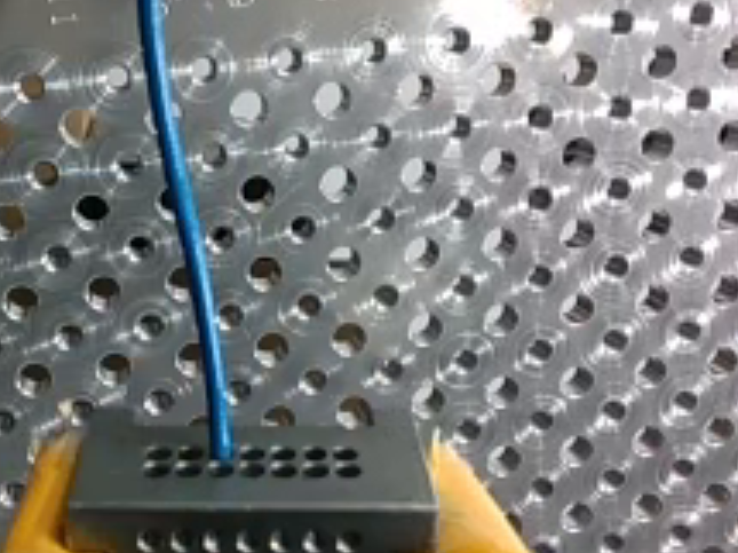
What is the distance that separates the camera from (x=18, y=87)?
0.23m

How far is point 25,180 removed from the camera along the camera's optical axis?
0.771 ft

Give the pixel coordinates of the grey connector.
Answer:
[252, 492]

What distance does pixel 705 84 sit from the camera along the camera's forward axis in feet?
0.88

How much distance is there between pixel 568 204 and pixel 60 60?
0.13 m

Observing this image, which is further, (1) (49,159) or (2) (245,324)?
(2) (245,324)

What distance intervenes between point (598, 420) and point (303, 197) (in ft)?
0.34

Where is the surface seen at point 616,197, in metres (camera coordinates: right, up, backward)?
(0.062, 0.020, -0.273)

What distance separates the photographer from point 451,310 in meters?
0.27

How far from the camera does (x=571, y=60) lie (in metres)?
0.27

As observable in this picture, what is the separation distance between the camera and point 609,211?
0.893 ft

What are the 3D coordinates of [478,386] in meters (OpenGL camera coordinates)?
(0.029, -0.029, -0.276)

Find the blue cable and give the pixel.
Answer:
(183, 200)

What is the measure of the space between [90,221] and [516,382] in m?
0.12

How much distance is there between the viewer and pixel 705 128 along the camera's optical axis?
27.3 cm

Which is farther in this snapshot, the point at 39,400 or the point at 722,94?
the point at 722,94

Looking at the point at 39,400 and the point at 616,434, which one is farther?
the point at 616,434

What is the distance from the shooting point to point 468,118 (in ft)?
0.85

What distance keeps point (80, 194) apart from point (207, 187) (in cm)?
3.0
